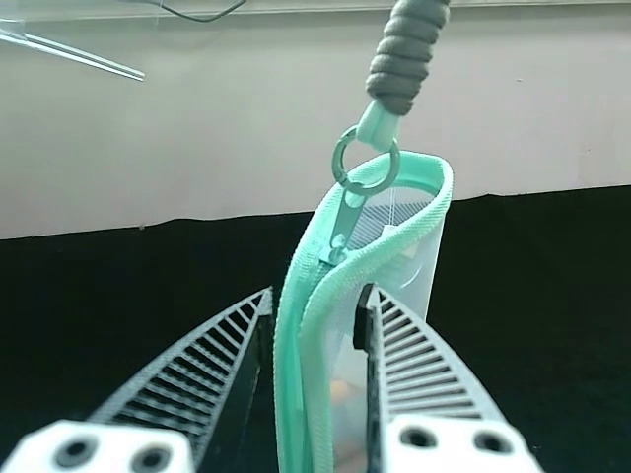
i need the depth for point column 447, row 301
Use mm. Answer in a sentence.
From where the picture was taken, point column 447, row 301 is about 421 mm away.
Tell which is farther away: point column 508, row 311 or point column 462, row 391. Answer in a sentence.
Of point column 508, row 311 and point column 462, row 391, the more distant from the viewpoint is point column 508, row 311.
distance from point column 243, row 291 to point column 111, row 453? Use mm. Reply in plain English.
Straight-line distance, point column 243, row 291 to point column 111, row 453: 363 mm.
